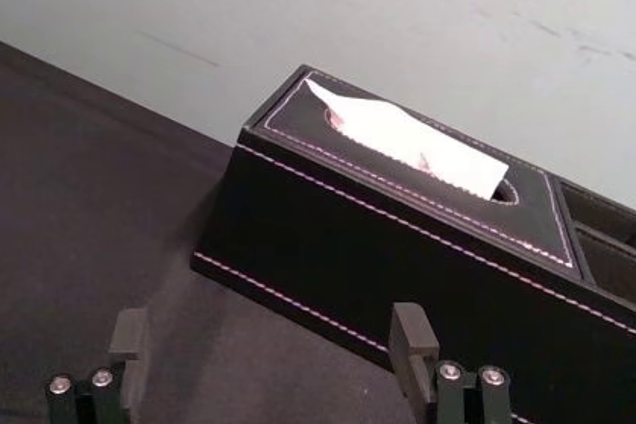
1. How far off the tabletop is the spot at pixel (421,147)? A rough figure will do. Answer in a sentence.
Relative to the tabletop, the height of the spot at pixel (421,147) is 10 cm.
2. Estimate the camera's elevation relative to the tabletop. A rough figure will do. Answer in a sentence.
The lens's height over the tabletop is 22 cm.
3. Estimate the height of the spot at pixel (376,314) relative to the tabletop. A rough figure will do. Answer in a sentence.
The spot at pixel (376,314) is 3 cm above the tabletop.
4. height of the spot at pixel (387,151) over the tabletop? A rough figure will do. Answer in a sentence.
Measured up from the tabletop, the spot at pixel (387,151) is at 10 cm.
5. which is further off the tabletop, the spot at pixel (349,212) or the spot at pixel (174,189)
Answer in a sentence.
The one that's higher is the spot at pixel (349,212).
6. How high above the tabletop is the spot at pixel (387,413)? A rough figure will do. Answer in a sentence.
Measured up from the tabletop, the spot at pixel (387,413) is at 0 cm.
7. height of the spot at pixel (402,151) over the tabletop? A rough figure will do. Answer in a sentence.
Relative to the tabletop, the height of the spot at pixel (402,151) is 10 cm.
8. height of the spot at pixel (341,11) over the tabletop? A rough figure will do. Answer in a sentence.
The spot at pixel (341,11) is 8 cm above the tabletop.
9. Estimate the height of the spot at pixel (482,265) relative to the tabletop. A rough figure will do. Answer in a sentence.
Measured up from the tabletop, the spot at pixel (482,265) is at 8 cm.
